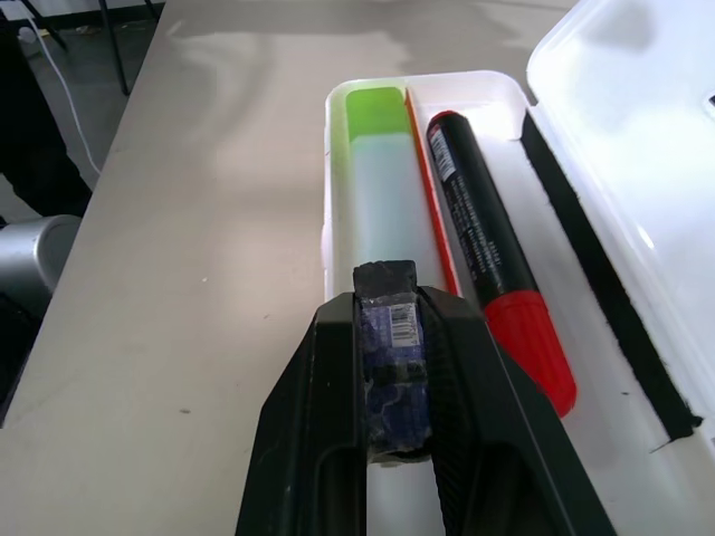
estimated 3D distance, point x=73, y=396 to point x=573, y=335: 16 centimetres
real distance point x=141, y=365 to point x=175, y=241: 5 centimetres
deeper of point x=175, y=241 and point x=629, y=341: Point x=175, y=241
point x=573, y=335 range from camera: 13 centimetres
